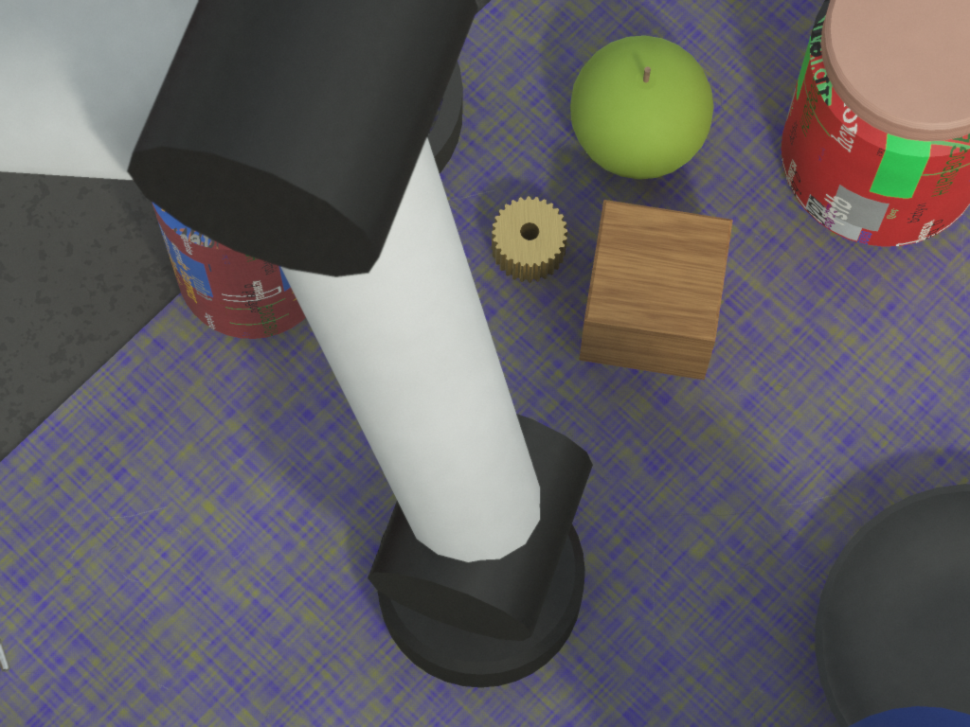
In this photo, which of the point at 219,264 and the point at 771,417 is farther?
the point at 771,417

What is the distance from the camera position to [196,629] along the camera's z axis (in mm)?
1027

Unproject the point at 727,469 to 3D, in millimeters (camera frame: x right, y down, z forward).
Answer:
(100, 44, 1049)

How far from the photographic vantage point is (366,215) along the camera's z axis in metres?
0.58

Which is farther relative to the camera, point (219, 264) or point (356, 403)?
point (219, 264)

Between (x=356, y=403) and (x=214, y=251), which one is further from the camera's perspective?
(x=214, y=251)

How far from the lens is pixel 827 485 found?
1.05 metres

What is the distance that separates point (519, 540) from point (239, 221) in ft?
1.04

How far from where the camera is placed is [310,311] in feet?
2.27

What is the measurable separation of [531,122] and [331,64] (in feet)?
1.74

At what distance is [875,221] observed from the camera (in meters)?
1.05

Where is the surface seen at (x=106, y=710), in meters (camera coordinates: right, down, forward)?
(-0.152, 0.139, 1.017)

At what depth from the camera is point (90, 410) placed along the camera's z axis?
105.6 centimetres

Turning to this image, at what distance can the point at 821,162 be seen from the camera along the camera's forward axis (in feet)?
3.38

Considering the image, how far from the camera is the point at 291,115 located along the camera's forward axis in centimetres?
56.8

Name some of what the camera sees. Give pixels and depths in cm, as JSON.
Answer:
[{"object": "gear", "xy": [526, 227], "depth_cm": 106.7}]

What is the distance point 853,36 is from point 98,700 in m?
0.40

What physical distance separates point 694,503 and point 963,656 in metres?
0.12
